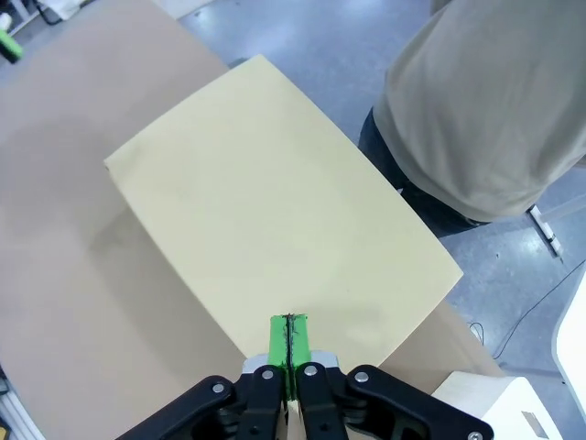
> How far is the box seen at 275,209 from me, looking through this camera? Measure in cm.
29.7
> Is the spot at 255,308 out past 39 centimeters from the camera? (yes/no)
No
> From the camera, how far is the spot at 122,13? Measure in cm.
56.9
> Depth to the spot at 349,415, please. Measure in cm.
9.3
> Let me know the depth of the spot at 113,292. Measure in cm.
43.1
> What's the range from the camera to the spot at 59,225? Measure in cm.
46.8
